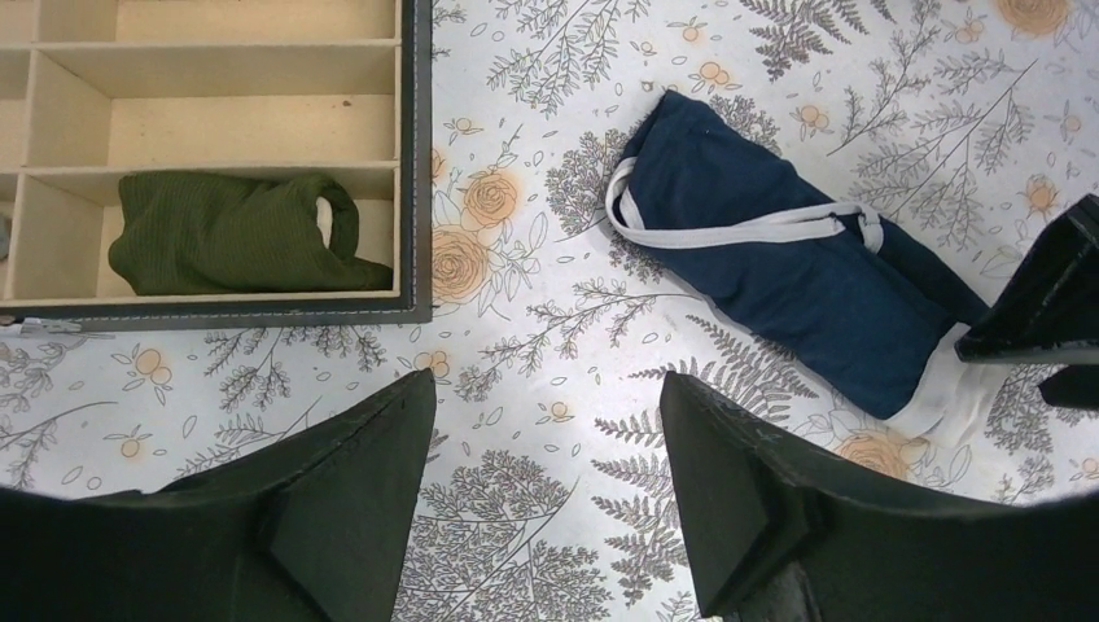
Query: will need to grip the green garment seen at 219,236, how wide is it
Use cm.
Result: 5.1 centimeters
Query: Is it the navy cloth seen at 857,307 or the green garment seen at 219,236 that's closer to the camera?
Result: the green garment
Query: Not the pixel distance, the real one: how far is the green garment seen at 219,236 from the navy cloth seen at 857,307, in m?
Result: 0.290 meters
